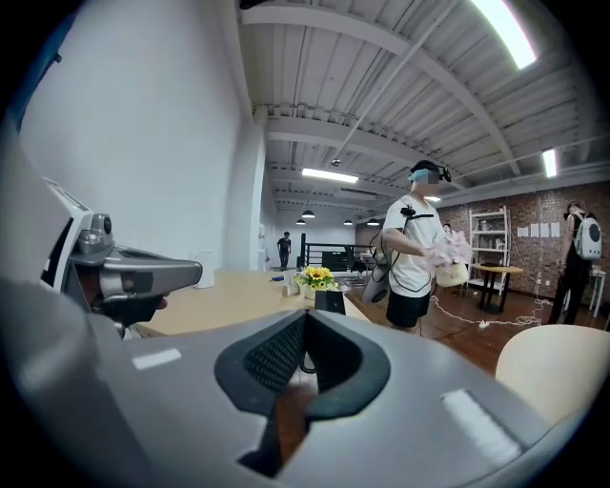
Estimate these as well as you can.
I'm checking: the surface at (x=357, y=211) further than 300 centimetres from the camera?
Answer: Yes
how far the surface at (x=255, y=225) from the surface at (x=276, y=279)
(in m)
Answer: About 1.039 metres.
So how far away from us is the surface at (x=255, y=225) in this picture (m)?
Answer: The camera is 1.827 metres from the surface at (x=255, y=225).
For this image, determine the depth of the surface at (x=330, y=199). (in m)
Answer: Approximately 4.779 metres.
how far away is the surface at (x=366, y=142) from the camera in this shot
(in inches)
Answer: 78.6 inches, roughly.
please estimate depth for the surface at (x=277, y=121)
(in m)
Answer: That's 1.775 metres.
